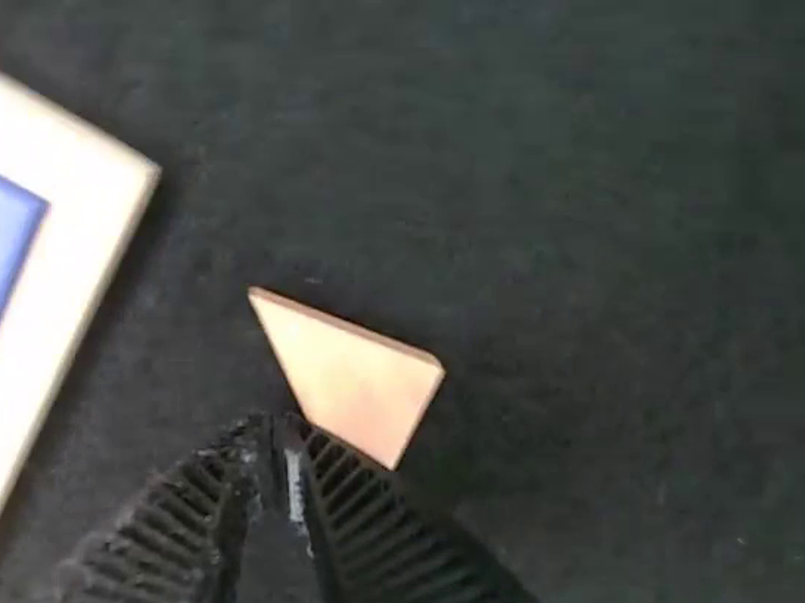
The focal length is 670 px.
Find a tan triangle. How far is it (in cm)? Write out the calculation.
Pixel: (357, 381)
Opposite edges: (267, 335), (422, 418)
Size in pixels = sqrt((422 - 267)^2 + (418 - 335)^2) = 176 px
Actual size: about 3.1 cm
Distance from the camera = focal length * actual size / size in pixels = 670 * 3.1 / 176 = 11.8 cm
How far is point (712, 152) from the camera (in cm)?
10.7
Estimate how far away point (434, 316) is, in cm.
11.6
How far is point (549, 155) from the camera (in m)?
0.11
